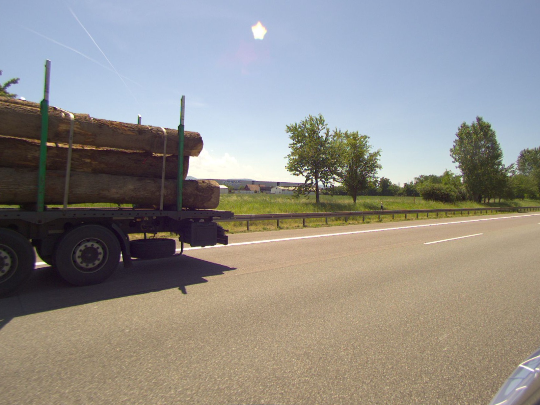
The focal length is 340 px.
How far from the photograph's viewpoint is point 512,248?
10594 millimetres

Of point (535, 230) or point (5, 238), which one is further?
point (535, 230)

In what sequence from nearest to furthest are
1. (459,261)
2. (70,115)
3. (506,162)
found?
(70,115) → (459,261) → (506,162)

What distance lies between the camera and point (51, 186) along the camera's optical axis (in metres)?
5.33

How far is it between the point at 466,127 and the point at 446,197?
18.1 metres

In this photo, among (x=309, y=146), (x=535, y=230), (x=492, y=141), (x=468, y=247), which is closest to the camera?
(x=468, y=247)

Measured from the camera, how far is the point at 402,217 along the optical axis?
25.4 m

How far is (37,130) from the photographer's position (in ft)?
17.2

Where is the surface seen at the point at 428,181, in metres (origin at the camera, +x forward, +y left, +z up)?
(45.35, -21.19, 2.78)

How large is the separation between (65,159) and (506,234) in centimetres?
1661

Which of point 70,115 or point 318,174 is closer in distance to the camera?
point 70,115

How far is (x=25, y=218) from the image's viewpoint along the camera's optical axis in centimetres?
549

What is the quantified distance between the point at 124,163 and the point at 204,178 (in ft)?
5.73

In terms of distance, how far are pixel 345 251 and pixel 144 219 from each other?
5.37 m

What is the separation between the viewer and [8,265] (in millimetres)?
4925

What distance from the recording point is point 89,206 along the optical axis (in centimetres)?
675

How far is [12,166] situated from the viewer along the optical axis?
5163 millimetres

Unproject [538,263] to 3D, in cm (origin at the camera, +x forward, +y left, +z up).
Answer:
(788, -616, -135)

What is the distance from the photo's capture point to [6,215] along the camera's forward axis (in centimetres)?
488

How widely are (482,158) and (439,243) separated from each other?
5172 centimetres

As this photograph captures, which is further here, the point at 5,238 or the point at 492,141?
the point at 492,141

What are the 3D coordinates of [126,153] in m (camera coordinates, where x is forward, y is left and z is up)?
(6.45, 2.81, 0.92)

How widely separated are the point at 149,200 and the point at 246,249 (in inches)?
146
